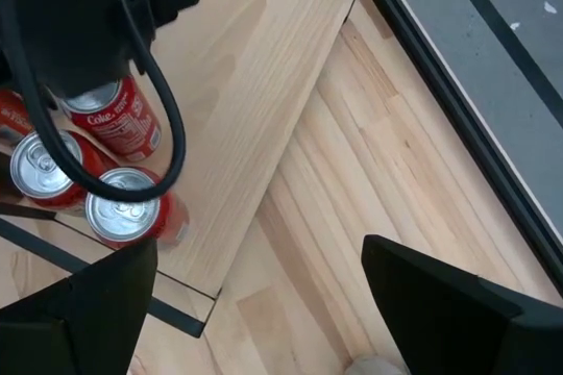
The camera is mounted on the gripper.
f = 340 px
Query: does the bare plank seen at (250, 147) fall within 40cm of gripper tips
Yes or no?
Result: yes
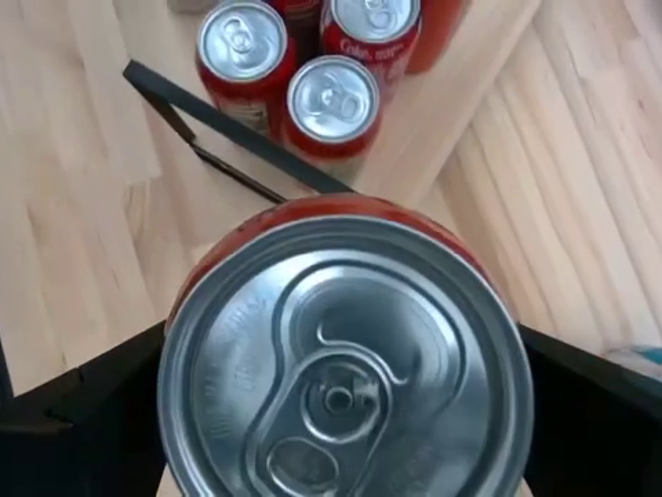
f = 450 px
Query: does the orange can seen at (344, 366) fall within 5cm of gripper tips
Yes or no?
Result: yes
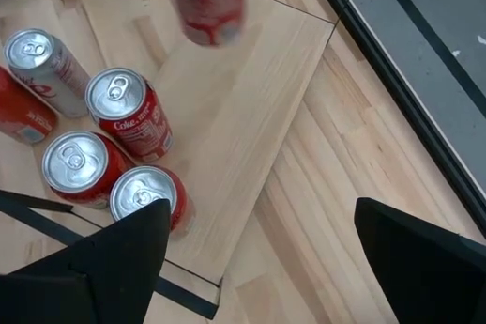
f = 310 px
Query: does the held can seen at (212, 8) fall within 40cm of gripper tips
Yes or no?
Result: yes
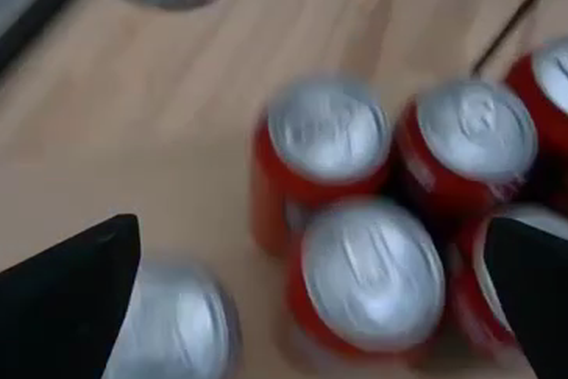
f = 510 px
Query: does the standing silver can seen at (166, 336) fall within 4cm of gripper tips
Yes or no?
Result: no
